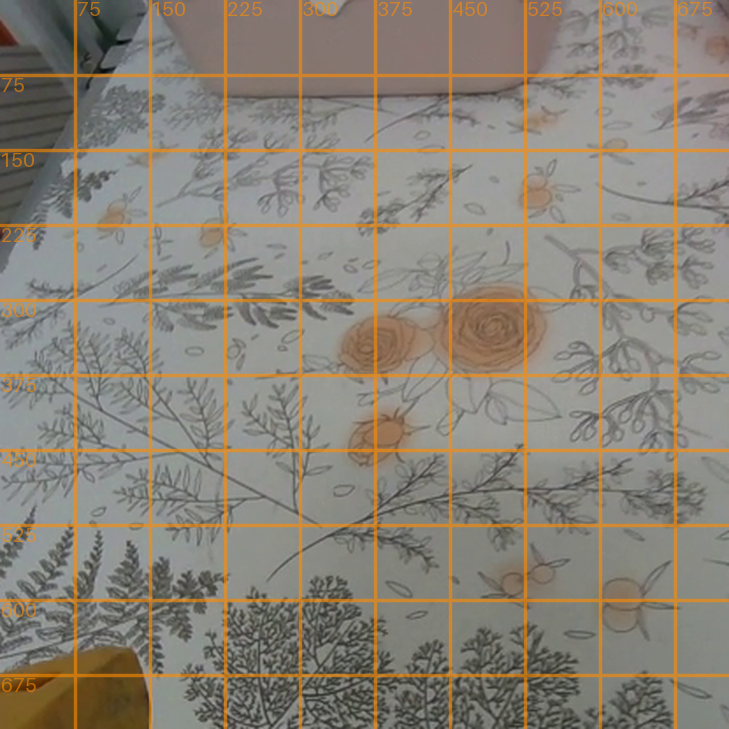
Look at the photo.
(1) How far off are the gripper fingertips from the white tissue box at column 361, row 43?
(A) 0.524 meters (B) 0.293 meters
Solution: B
